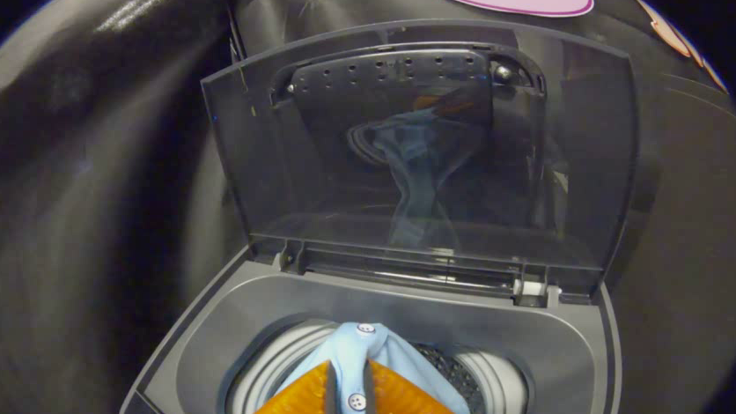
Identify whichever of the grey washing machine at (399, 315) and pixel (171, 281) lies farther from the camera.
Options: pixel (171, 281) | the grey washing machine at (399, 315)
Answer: pixel (171, 281)
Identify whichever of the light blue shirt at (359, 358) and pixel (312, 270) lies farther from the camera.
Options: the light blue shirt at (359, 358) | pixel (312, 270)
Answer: pixel (312, 270)
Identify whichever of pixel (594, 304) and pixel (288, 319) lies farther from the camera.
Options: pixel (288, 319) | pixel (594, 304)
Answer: pixel (288, 319)
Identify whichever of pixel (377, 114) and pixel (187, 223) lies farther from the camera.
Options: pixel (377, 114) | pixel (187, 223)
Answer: pixel (187, 223)
